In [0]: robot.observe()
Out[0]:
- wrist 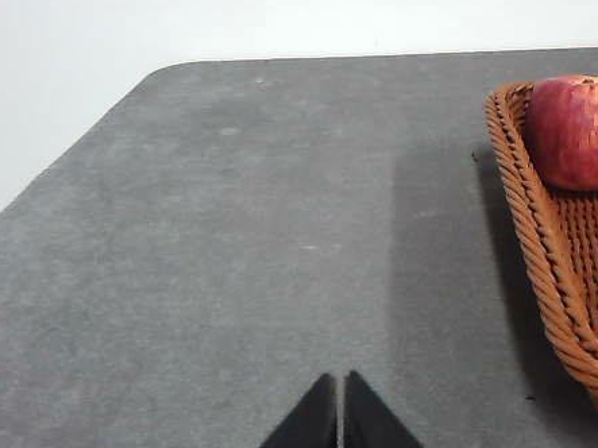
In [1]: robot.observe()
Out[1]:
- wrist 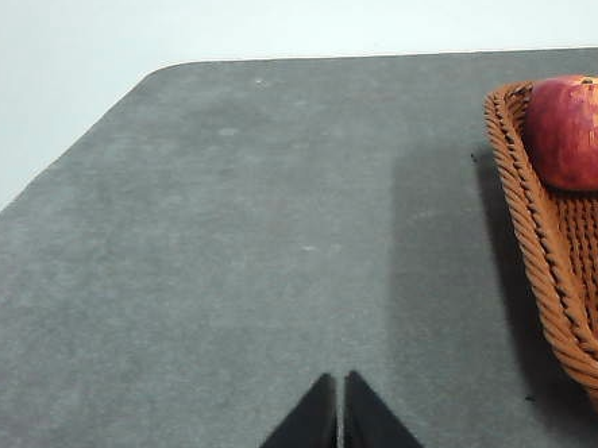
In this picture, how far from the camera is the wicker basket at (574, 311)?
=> 8.4 inches.
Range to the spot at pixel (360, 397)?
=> 4.2 inches.
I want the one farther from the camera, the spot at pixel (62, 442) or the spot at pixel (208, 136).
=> The spot at pixel (208, 136).
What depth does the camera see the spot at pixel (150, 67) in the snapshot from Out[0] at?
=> 29.2 inches.
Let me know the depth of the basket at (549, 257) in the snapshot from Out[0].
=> 9.7 inches.
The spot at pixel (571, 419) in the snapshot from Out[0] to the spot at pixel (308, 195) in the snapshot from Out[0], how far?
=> 9.3 inches.
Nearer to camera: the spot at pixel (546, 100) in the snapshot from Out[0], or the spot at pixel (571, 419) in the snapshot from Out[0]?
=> The spot at pixel (571, 419) in the snapshot from Out[0].
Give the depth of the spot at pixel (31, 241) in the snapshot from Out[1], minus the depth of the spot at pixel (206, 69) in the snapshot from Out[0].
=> -12.5 inches.
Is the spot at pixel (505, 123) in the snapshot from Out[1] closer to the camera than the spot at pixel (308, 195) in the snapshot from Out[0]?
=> Yep.
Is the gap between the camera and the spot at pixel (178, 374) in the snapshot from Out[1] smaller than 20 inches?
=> Yep.
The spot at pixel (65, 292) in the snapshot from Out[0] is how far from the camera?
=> 14.0 inches.
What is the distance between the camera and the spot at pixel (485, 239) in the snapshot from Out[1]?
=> 14.3 inches.
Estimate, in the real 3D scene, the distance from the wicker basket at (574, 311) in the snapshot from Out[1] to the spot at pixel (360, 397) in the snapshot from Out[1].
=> 5.4 inches.
